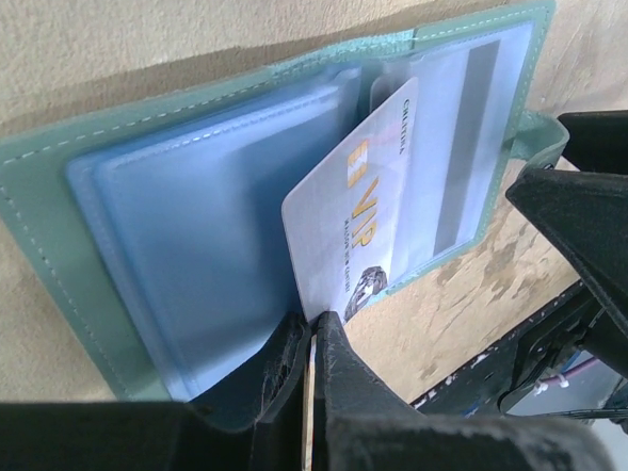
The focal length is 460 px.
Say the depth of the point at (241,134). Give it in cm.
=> 10.2 cm
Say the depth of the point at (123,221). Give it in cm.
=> 9.8 cm
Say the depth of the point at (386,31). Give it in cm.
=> 12.0 cm
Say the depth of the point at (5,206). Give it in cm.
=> 9.1 cm
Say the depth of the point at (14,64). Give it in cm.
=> 8.1 cm
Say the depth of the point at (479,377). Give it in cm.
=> 31.0 cm
